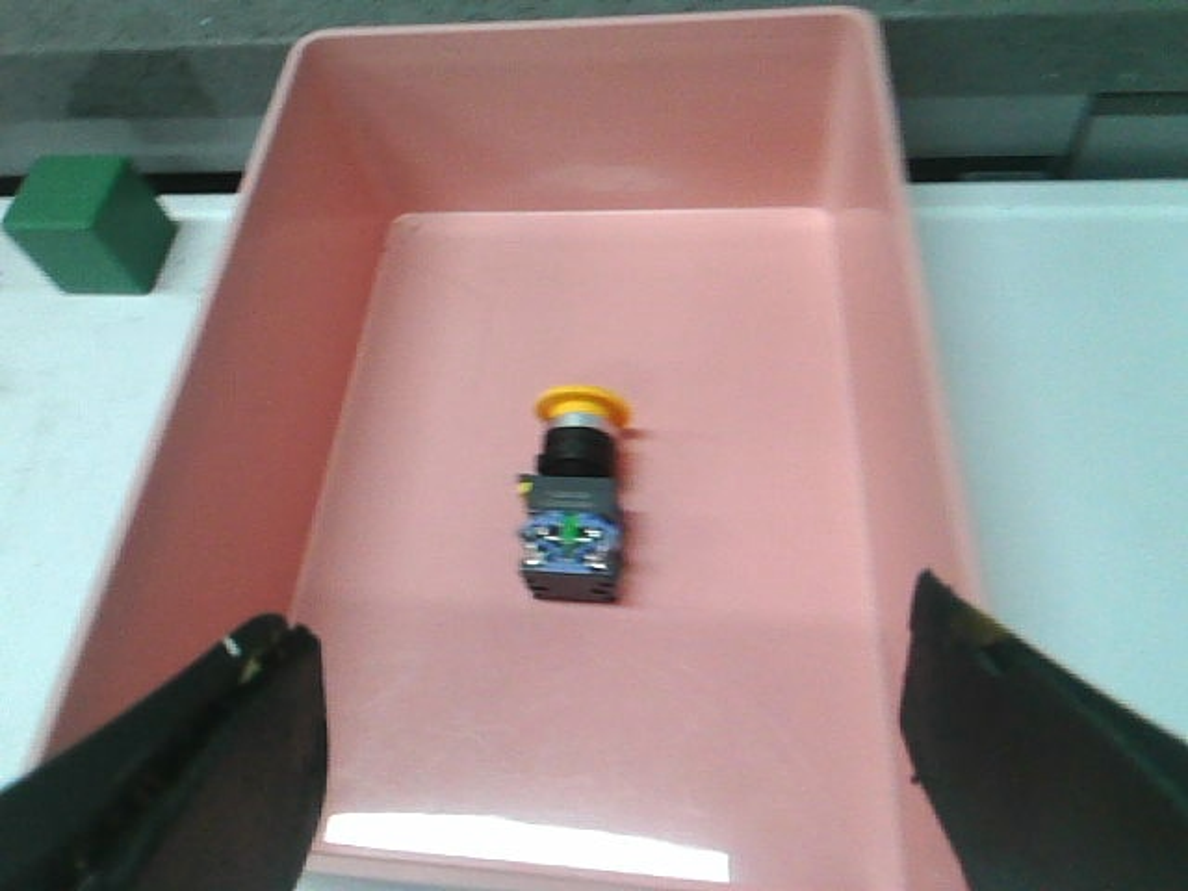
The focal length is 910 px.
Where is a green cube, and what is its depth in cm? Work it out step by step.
Pixel: (84, 214)
Opposite edges: (90, 156), (90, 292)
Apparent span = 292 - 156 = 136 px
True span: about 6.5 cm
Distance = focal length * true span / apparent span = 910 * 6.5 / 136 = 43.5 cm
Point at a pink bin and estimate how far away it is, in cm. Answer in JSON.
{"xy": [650, 208], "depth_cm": 44.8}
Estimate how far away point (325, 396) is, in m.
0.387
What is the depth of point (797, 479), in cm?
36.3
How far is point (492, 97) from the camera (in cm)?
39.9
